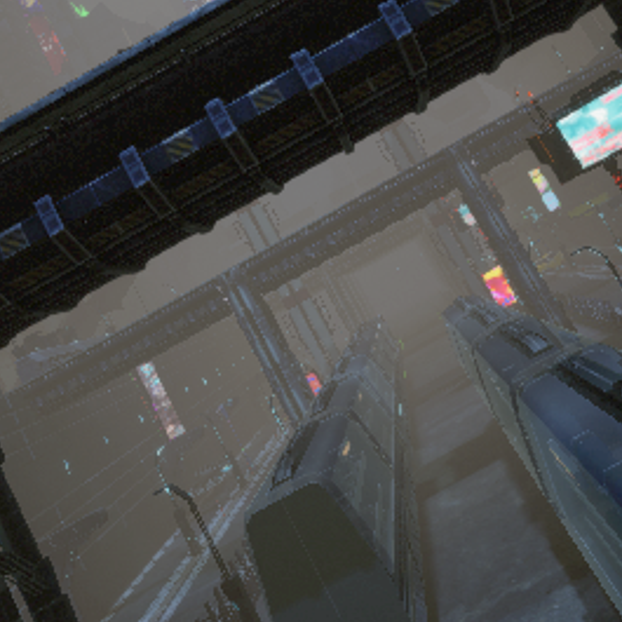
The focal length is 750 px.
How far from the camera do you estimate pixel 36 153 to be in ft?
32.5

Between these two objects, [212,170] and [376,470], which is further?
[376,470]

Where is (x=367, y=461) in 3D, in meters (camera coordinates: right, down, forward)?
(1.83, 4.52, 25.58)

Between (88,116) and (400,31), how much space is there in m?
4.35

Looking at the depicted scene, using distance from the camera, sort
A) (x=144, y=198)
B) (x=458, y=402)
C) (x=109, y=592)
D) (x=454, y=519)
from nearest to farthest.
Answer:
(x=144, y=198) → (x=454, y=519) → (x=109, y=592) → (x=458, y=402)

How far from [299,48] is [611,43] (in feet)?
143

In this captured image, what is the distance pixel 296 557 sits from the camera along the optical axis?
1796cm

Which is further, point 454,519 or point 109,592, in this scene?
point 109,592

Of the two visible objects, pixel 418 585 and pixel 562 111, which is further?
pixel 418 585

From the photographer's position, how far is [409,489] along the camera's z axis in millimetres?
28531

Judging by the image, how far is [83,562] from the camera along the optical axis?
40.7 m

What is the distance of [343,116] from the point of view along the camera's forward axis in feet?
33.6

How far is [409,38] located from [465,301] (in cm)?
2606

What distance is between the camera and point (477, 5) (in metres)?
9.57

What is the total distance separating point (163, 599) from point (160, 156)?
31.6 metres

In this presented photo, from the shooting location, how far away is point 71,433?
148 feet

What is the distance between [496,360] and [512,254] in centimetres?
1589

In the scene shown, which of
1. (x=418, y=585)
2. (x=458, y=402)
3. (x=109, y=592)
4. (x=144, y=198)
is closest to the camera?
(x=144, y=198)

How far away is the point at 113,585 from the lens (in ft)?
141

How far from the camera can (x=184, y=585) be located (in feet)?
124

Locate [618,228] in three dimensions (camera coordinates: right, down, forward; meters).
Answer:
(25.61, -7.31, 62.29)

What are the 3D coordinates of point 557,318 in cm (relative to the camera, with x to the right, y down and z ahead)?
(1244, -1, 3860)

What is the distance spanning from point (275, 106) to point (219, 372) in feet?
230
